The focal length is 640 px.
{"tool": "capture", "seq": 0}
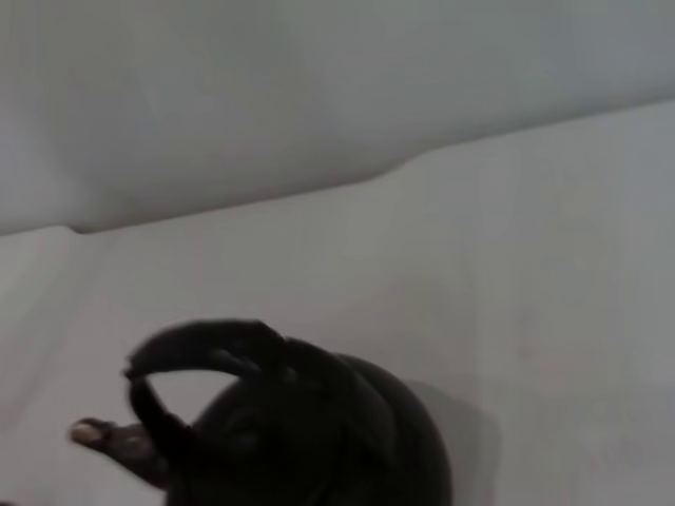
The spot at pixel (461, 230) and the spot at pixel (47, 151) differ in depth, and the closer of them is the spot at pixel (461, 230).
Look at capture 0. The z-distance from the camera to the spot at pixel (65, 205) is 0.673 meters.
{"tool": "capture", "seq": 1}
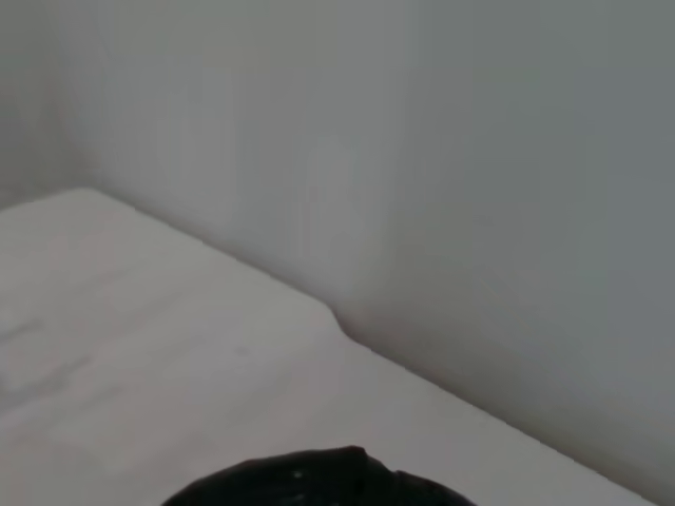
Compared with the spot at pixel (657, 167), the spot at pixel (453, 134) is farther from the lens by 0.077 meters.
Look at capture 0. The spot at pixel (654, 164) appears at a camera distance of 0.413 meters.
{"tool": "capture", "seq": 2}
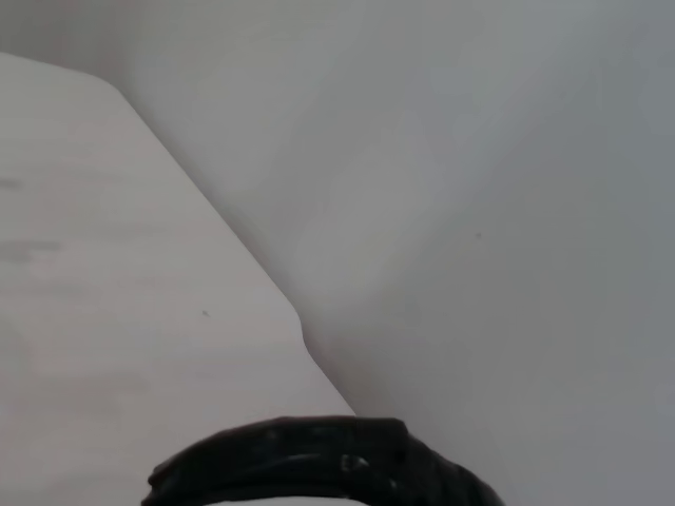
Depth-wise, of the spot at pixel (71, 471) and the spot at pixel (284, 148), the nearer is the spot at pixel (71, 471).
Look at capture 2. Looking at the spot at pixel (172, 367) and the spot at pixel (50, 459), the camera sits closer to the spot at pixel (50, 459).
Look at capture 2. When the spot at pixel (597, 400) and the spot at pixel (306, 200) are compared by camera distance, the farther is the spot at pixel (306, 200).
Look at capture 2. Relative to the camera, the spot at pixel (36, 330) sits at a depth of 0.377 meters.
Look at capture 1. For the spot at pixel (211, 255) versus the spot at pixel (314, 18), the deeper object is the spot at pixel (211, 255).
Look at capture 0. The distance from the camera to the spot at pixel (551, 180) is 0.440 meters.
